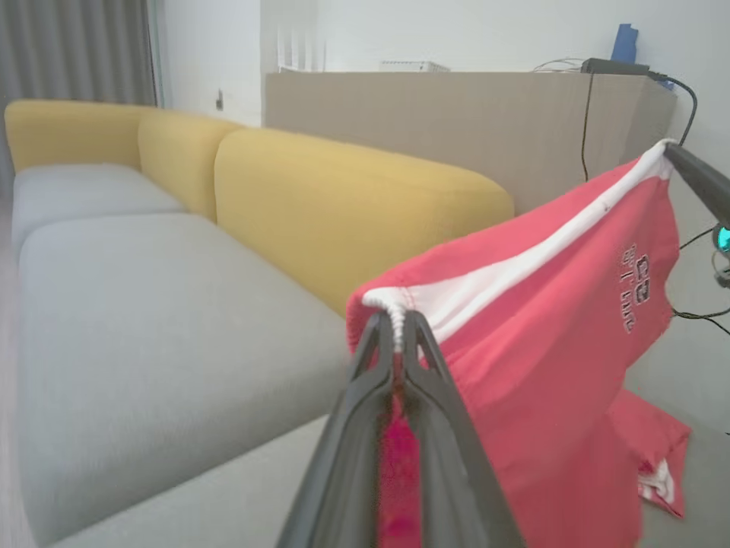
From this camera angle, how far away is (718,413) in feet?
2.696

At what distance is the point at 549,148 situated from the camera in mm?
790

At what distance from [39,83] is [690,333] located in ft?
12.640

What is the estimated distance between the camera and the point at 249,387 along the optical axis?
1.978 feet

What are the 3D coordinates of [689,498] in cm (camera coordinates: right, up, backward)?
(41.5, -28.9, -41.7)

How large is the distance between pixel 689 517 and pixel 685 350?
63.3 centimetres

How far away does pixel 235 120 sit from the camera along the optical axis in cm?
200.6

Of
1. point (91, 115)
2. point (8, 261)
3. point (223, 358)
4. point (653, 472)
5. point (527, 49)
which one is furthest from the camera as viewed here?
point (91, 115)

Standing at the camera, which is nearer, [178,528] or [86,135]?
[178,528]

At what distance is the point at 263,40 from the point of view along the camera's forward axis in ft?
5.428

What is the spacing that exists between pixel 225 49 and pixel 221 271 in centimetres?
152.8

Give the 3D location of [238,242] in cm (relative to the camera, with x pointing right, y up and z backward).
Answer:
(-42.2, 10.5, -128.6)

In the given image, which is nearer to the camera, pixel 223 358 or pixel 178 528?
pixel 178 528

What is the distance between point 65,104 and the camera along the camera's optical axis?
7.116 feet

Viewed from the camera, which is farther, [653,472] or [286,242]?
[286,242]

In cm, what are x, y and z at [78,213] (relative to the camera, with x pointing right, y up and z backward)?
(-96.3, 20.3, -131.0)

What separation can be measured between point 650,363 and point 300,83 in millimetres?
1533

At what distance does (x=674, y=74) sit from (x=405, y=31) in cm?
93.4

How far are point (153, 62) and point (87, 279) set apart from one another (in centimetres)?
282.1

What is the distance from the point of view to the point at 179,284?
2.807ft

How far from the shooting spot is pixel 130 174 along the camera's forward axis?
2087 mm

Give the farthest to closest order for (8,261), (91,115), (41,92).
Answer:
(41,92) > (91,115) > (8,261)

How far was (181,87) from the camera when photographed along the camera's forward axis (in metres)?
2.549
